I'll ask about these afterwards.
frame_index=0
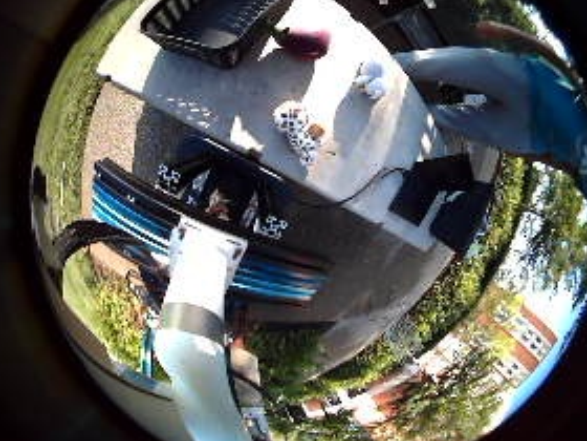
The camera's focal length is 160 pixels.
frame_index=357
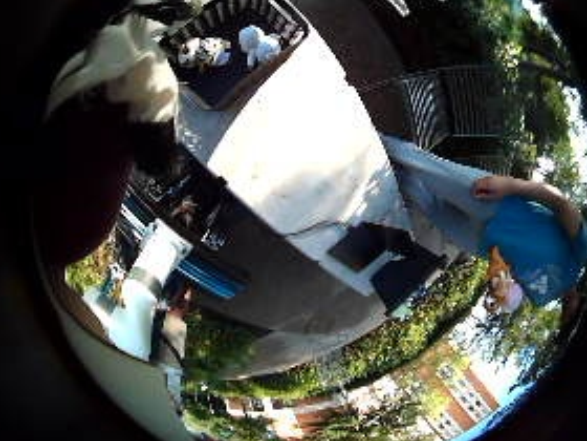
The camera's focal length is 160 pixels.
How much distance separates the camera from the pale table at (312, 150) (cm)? 52.3
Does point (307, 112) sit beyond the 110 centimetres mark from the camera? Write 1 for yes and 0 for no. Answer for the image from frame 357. 0
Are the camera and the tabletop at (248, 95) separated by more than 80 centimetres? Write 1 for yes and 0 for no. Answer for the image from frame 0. 0
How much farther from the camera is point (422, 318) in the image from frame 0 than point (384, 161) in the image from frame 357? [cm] 214.2
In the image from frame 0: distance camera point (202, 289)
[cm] 20.9
